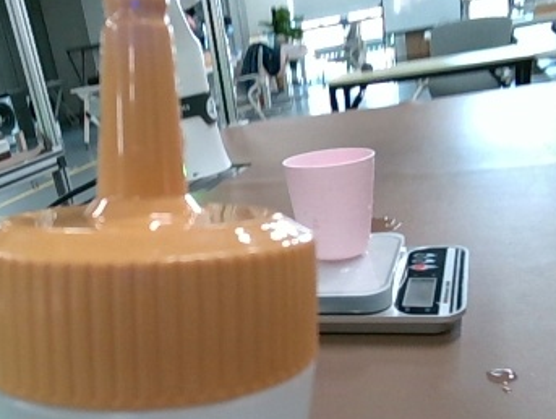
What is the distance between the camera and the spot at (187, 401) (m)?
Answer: 0.074 meters
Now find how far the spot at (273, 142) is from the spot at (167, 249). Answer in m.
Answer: 1.329 meters
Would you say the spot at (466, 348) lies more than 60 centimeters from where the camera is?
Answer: no
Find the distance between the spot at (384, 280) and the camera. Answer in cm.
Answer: 48.8 centimeters
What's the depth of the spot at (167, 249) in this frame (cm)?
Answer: 7.5 centimeters
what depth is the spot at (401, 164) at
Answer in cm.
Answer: 102.0 centimeters
